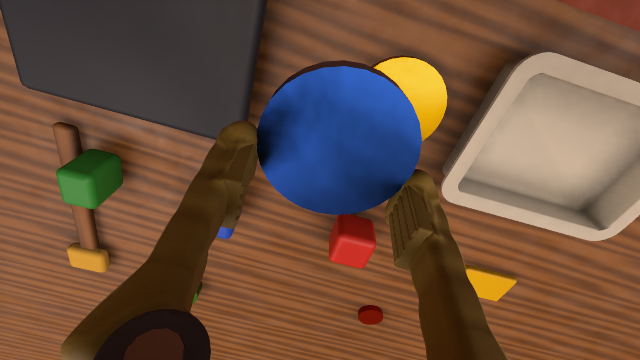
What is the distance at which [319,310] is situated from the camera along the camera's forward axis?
0.53m

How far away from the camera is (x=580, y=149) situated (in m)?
0.33

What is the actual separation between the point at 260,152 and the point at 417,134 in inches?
2.53

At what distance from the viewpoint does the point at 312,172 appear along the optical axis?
12.8 cm

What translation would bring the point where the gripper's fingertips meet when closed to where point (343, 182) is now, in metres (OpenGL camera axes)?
(0.007, -0.003, 0.006)

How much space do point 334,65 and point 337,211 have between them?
0.216ft

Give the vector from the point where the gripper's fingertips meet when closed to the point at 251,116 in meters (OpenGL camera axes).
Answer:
(-0.081, 0.070, -0.198)

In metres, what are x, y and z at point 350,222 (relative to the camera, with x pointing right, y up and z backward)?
(0.040, -0.055, -0.383)

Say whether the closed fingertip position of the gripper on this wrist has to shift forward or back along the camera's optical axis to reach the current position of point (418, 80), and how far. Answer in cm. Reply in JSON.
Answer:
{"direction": "forward", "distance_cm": 15.8}

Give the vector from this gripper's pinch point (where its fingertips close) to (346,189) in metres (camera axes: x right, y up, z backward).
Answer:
(0.009, -0.007, 0.003)

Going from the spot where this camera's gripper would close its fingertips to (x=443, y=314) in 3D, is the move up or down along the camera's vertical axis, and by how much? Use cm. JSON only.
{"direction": "down", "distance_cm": 4.0}

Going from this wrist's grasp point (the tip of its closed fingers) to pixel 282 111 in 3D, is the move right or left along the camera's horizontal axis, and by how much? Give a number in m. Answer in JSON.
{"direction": "left", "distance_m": 0.018}

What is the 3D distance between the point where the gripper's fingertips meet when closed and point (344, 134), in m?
0.03

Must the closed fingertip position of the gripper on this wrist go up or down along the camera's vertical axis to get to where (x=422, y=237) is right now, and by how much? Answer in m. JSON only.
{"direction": "down", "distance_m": 0.023}

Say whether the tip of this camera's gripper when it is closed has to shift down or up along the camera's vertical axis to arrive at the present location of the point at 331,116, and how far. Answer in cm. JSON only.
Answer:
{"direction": "up", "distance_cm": 2.2}

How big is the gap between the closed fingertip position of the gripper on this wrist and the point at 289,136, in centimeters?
2.8

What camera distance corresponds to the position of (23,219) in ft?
1.44

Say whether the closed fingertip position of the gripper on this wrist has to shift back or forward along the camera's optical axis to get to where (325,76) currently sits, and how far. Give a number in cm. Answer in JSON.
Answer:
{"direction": "back", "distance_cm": 3.0}

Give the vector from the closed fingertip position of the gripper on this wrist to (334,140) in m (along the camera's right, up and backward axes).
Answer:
(0.003, 0.014, 0.017)

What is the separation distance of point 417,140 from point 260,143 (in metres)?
0.06
